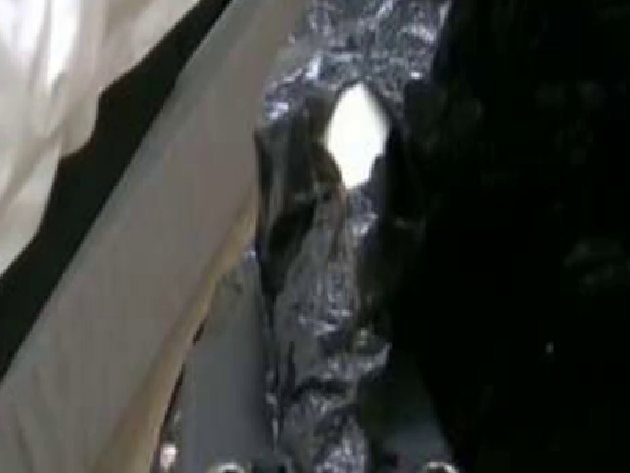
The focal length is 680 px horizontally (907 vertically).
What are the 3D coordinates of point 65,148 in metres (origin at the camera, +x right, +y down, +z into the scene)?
(-0.180, -0.048, 0.474)

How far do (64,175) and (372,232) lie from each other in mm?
487

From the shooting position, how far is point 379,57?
4.97 inches

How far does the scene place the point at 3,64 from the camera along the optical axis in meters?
0.374

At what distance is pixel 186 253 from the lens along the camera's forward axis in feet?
2.580

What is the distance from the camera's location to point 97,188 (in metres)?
0.610

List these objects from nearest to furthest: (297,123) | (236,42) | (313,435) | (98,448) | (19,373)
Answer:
(313,435), (297,123), (19,373), (98,448), (236,42)

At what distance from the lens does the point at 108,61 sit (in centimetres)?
54.1

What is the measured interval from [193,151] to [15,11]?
1.301 ft

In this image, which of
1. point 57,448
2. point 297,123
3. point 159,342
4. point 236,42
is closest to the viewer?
point 297,123

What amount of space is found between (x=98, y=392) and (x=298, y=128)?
54.8 cm

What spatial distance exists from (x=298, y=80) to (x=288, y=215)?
0.065ft

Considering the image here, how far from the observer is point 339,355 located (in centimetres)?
10.3

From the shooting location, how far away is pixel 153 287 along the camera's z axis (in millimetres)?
711

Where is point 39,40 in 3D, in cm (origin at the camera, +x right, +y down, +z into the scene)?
(-16.9, -9.0, 40.4)

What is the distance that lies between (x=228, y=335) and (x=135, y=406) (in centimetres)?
61.3

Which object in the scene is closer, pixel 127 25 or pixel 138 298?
pixel 127 25

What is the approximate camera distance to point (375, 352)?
10.4 centimetres

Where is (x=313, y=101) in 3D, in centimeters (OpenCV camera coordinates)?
(-0.1, -1.8, 12.2)

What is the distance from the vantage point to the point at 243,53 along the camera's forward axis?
2.965 feet

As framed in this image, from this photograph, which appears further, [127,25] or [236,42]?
[236,42]

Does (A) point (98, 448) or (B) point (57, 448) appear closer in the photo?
(B) point (57, 448)

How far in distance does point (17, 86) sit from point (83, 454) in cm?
30.9
